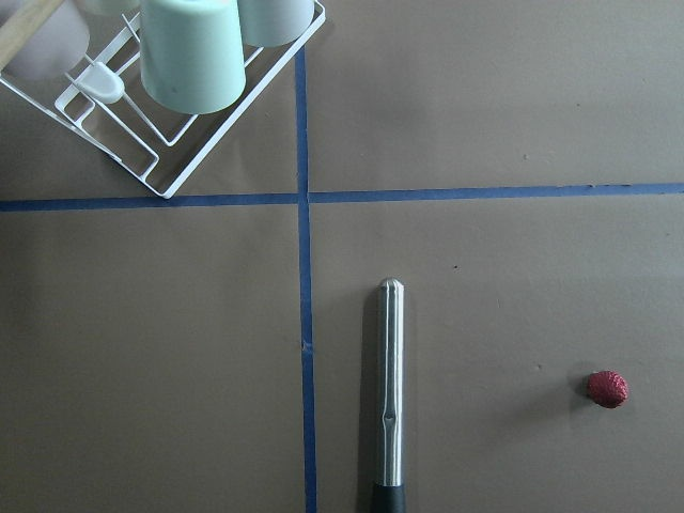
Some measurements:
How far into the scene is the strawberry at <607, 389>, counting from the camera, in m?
0.416 meters
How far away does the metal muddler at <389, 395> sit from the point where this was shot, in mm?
419 millimeters
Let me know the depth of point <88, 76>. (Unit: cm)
29.2 centimeters
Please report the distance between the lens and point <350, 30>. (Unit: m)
0.463 meters
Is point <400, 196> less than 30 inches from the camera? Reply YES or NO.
YES
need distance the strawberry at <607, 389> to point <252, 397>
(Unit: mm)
301 millimeters
